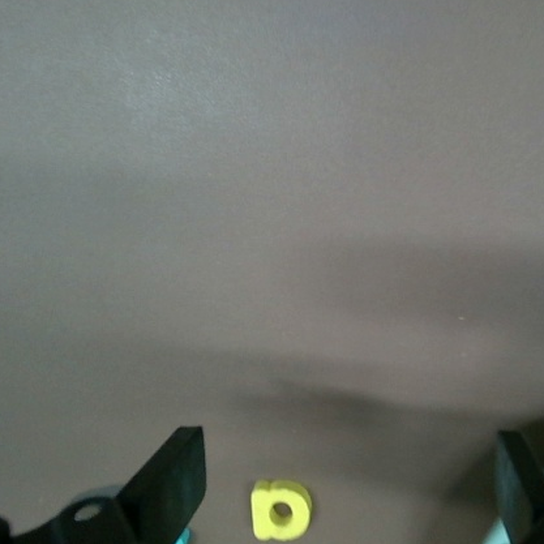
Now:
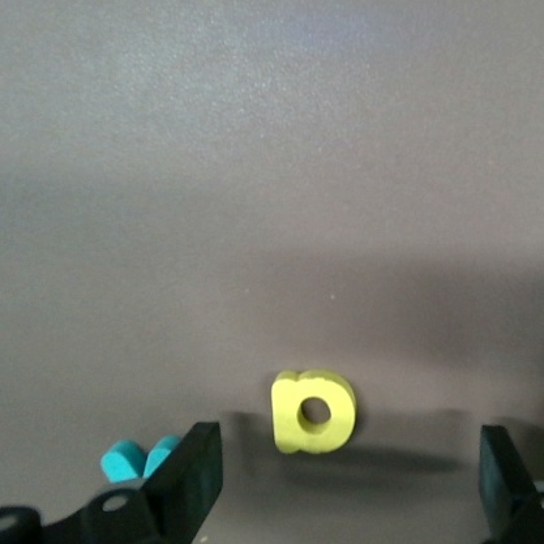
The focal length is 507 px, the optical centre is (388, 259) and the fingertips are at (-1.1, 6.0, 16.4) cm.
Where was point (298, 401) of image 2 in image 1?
[269, 504]
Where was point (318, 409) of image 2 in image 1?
[284, 507]
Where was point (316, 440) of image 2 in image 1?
[283, 531]
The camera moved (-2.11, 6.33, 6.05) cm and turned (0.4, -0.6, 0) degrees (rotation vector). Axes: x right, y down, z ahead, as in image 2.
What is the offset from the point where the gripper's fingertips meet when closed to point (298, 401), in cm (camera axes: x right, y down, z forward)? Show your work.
Same point in image 1: (269, 504)
Lens distortion: small
With the camera's turn undone = (269, 504) rotated by (-0.4, 0.6, 0) degrees = (274, 508)
Parallax in y = 508 − 401 = 107 px
Pixels from centre = 508 − 259 = 249 px
Depth = (focal length × move down − pixels from centre × move ahead) / parallax = (507 × 6.33 − 249 × 6.05) / 107 = (3209.31 − 1506.45) / 107 = 1702.86 / 107 = 15.9 cm
Right of the camera = (x − centre x) × depth / focal length = (298 − 388) × 15.9 / 507 = -2.8 cm
Down from the camera = (y − centre y) × depth / focal length = (401 − 259) × 15.9 / 507 = 4.5 cm
Offset = (right, down, depth) − fingertips = (-2.8, 4.5, 15.9) − (-1.1, 6.0, 16.4) = (-1.7, -1.5, -0.5) cm
Between the fingers? maybe
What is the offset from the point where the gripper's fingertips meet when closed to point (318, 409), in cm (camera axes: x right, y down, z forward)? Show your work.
Same point in image 1: (284, 507)
Lens distortion: small
With the camera's turn undone = (284, 507) rotated by (-0.4, 0.6, 0) degrees = (289, 511)
Parallax in y = 511 − 409 = 102 px
Pixels from centre = 511 − 259 = 252 px
Depth = (focal length × move down − pixels from centre × move ahead) / parallax = (507 × 6.33 − 252 × 6.05) / 102 = (3209.31 − 1524.6) / 102 = 1684.71 / 102 = 16.5 cm
Right of the camera = (x − centre x) × depth / focal length = (318 − 388) × 16.5 / 507 = -2.3 cm
Down from the camera = (y − centre y) × depth / focal length = (409 − 259) × 16.5 / 507 = 4.9 cm
Offset = (right, down, depth) − fingertips = (-2.3, 4.9, 16.5) − (-1.1, 6.0, 16.4) = (-1.2, -1.1, 0.1) cm
Between the fingers? maybe
